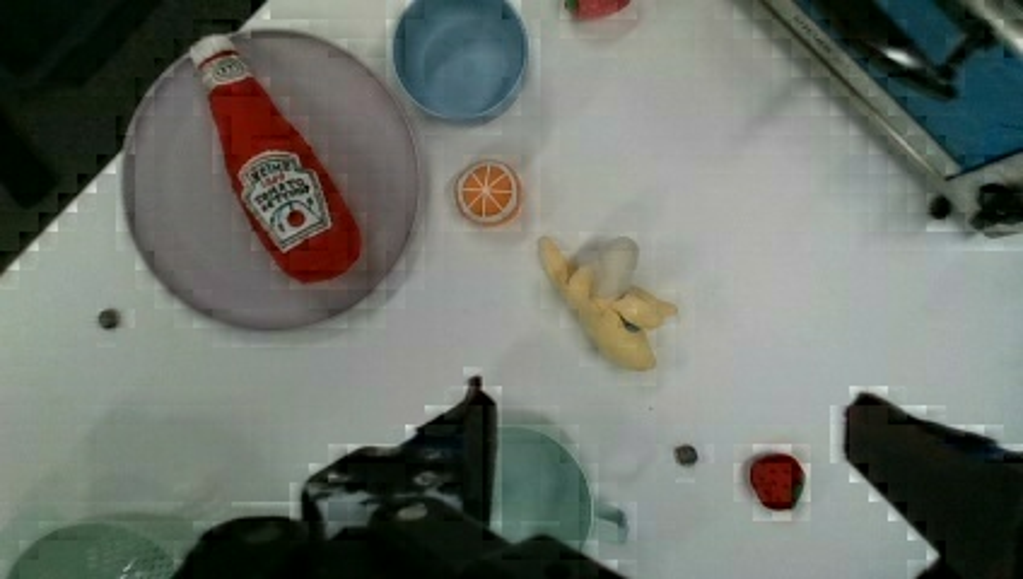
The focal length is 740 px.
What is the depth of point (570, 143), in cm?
61.4
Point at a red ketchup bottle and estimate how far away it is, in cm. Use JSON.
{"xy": [281, 182], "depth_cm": 52.9}
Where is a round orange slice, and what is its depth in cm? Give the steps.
Position in the image: (488, 191)
Opposite edges: (487, 160), (487, 225)
Span in pixels = 225 - 160 = 65 px
Real span: about 5.3 cm
Depth = focal length * real span / span in pixels = 740 * 5.3 / 65 = 60.3 cm
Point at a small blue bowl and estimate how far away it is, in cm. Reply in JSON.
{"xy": [459, 56], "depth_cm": 60.1}
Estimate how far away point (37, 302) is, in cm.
59.2
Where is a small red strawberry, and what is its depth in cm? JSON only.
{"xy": [775, 478], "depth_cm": 60.4}
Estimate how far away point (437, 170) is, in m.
0.608
